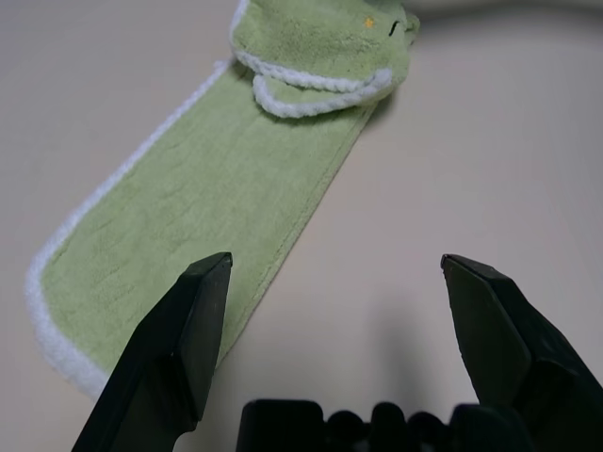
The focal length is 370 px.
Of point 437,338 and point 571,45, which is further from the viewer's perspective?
point 571,45

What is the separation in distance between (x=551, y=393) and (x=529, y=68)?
274mm

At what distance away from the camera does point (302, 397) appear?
0.159m

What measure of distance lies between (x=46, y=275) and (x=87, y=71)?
0.226 meters

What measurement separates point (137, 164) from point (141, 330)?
19.0 cm

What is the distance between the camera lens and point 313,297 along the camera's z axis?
185 millimetres

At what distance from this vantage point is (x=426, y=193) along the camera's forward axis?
0.214 m

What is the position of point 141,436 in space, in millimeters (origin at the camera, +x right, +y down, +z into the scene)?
(-29, 38, 67)

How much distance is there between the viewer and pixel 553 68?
10.47 inches

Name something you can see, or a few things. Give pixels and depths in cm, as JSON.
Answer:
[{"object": "towel", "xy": [208, 207], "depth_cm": 21.4}]

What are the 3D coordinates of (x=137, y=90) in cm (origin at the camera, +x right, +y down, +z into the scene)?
(-13.7, -11.5, 30.6)

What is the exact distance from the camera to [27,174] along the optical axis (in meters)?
0.261

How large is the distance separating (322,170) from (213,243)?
0.254 feet

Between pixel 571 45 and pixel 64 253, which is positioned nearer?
pixel 64 253

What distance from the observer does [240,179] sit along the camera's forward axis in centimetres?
22.4

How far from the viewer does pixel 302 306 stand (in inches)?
7.22

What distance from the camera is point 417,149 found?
9.26 inches

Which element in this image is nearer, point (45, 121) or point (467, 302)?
point (467, 302)
